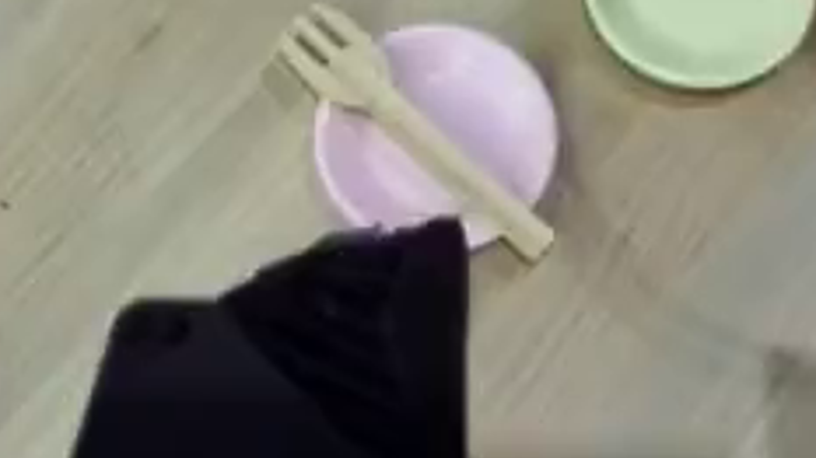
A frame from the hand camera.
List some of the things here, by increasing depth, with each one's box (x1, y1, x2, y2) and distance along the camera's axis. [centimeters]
1. wooden fork: [280, 3, 553, 262], 42.1 cm
2. pink plate: [315, 24, 557, 248], 42.6 cm

